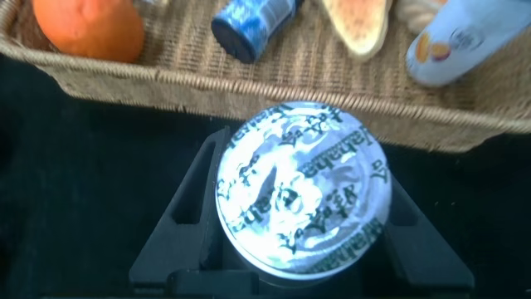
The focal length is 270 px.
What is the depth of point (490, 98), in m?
0.22
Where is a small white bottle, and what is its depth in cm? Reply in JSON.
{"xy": [474, 25], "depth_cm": 17.1}
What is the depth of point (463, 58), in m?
0.20
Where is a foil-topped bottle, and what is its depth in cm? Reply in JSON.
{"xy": [303, 188], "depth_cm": 7.6}
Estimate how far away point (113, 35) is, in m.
0.21
